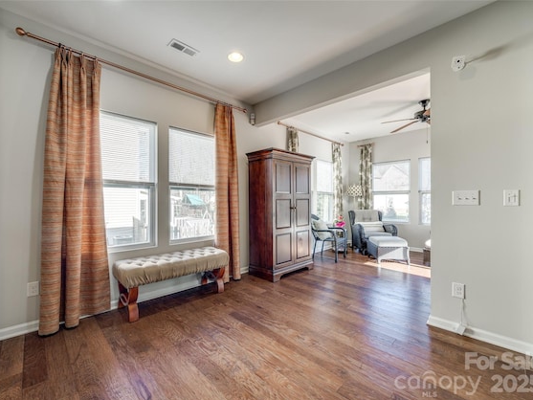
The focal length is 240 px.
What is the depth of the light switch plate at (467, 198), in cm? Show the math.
Edge pixels: (451, 198), (480, 197)
Actual size ≈ 24.4 cm
Size in pixels = √((480 - 451)² + (198 - 197)²) = 29 px
Distance from the camera = focal length × actual size / size in pixels = 240 × 24.4 / 29 = 201.9 cm
